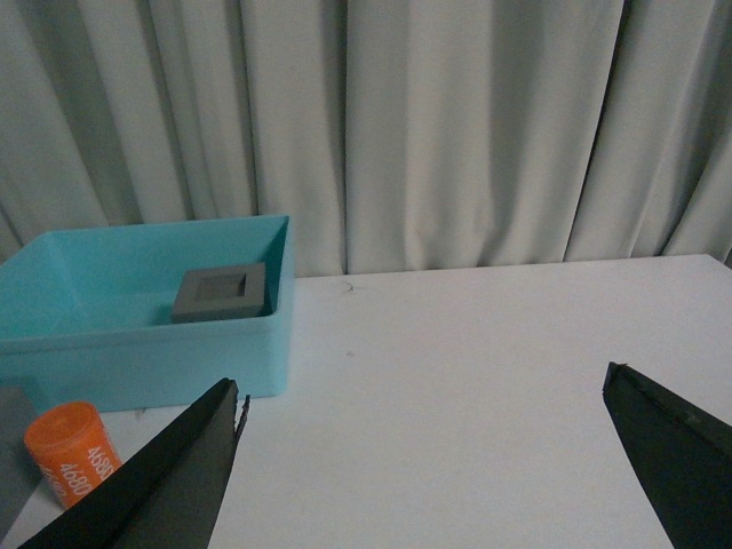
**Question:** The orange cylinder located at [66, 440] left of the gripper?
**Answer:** yes

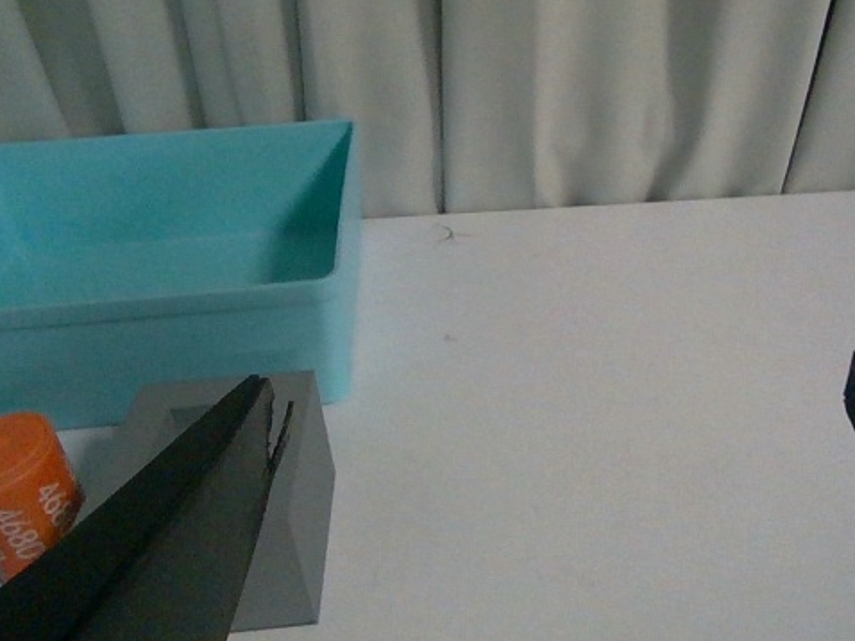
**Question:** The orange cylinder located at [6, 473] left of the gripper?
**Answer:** yes

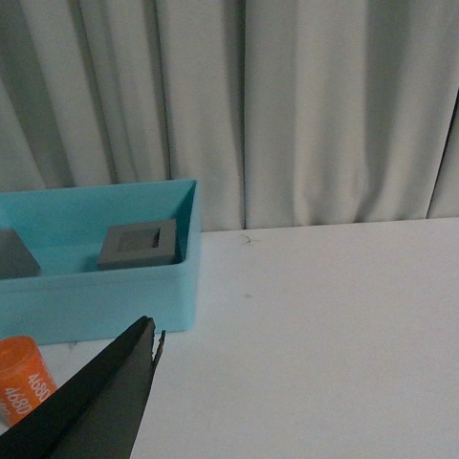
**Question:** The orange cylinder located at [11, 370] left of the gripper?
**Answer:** yes

